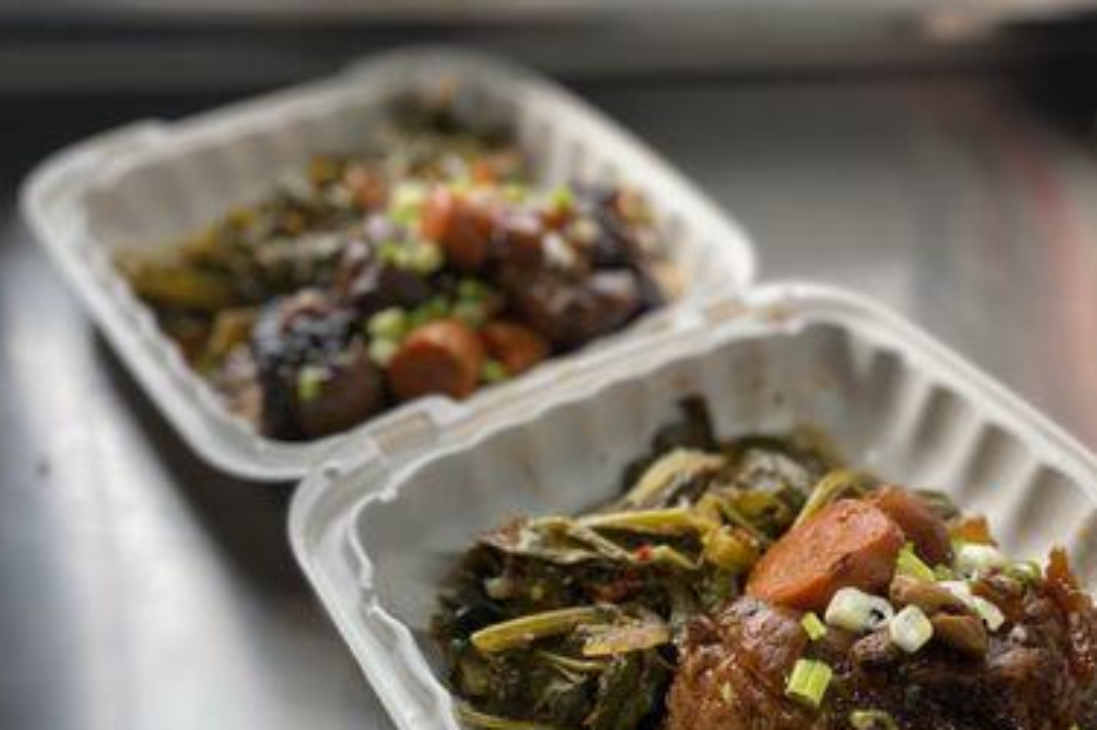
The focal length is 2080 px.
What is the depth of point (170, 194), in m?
0.706
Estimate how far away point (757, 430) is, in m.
0.599
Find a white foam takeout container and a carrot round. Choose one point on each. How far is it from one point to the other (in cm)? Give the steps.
White foam takeout container: at (284, 138), depth ≈ 72.4 cm
Carrot round: at (830, 556), depth ≈ 47.9 cm
Offset across the image ≈ 22.3 cm
Depth offset = 72.4 - 47.9 = 24.5 cm
Total distance = √(offset across the image² + depth offset²) = √(22.3² + 24.5²) = 33.1 cm
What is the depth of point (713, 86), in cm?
81.0
